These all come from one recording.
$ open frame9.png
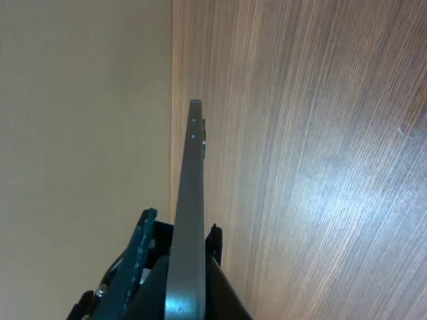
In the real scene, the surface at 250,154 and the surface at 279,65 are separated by 6.0 inches, point to point.
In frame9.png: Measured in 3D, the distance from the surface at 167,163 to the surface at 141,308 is 24.1 inches.
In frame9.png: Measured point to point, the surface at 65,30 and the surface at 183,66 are 8.2 inches apart.
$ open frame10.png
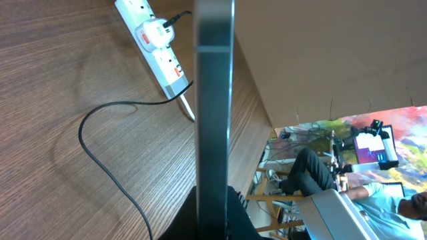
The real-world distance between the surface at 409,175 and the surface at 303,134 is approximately 45.4 inches.
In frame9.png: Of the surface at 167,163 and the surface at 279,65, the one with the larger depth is the surface at 167,163.
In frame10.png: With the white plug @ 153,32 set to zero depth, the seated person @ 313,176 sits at 48.7 inches.
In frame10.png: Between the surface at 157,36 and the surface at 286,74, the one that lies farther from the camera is the surface at 286,74.
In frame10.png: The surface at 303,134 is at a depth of 94.4 inches.
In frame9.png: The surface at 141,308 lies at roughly 2.4 inches from the camera.
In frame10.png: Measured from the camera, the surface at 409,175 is 88.7 inches away.
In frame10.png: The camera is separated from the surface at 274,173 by 80.1 inches.
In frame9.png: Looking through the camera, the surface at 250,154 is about 19.6 inches away.
